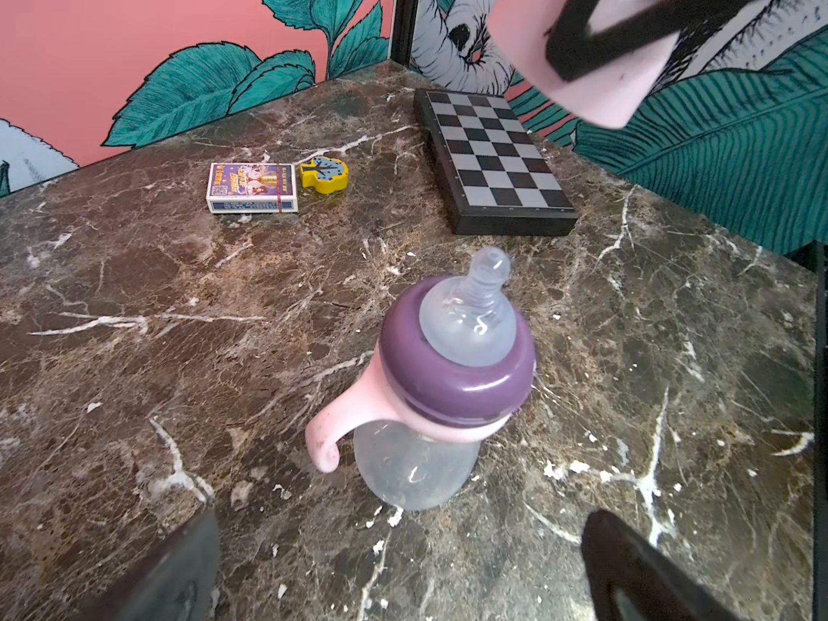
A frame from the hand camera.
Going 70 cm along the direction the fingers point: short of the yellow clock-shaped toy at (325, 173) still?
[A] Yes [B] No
B
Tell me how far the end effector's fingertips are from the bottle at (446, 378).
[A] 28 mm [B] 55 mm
B
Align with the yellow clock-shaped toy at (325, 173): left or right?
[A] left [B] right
A
